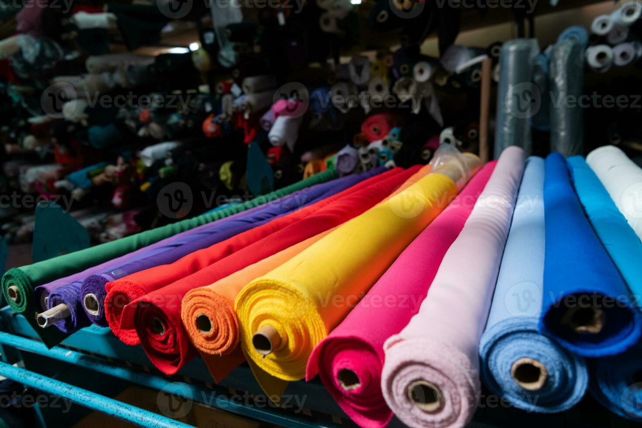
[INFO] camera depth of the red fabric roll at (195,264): 147.5cm
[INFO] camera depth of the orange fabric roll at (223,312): 118.9cm
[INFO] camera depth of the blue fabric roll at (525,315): 98.8cm
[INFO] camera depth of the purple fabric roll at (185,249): 166.3cm
